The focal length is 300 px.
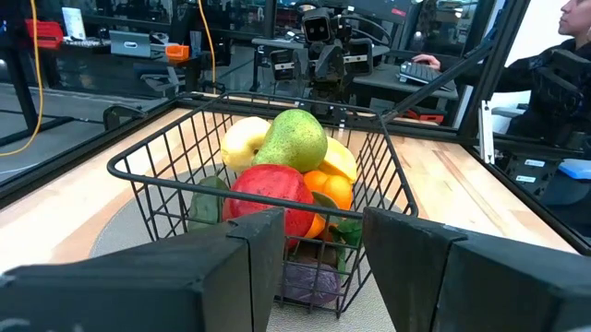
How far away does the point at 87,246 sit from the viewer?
12.67 inches

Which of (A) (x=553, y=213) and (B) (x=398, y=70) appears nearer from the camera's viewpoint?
(A) (x=553, y=213)

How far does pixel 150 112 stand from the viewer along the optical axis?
0.697 meters

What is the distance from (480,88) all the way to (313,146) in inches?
22.69

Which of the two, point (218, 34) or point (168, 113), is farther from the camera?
point (218, 34)

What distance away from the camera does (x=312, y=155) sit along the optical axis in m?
0.346

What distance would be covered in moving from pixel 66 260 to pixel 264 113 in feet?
1.914

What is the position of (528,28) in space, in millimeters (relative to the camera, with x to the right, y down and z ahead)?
(1666, -1020, 2139)

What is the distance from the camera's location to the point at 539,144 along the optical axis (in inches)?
30.39

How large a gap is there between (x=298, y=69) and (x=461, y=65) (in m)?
0.398

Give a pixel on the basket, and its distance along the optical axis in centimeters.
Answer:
(268, 166), 29.3 centimeters

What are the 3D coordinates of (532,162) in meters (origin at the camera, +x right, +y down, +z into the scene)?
(0.611, -0.016, 0.772)

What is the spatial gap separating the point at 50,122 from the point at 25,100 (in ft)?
1.166

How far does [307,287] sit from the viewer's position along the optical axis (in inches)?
10.70

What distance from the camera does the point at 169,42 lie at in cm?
226.2

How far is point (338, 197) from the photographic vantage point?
0.324 meters

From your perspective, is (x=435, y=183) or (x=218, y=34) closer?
(x=435, y=183)

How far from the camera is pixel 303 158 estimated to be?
34.4cm
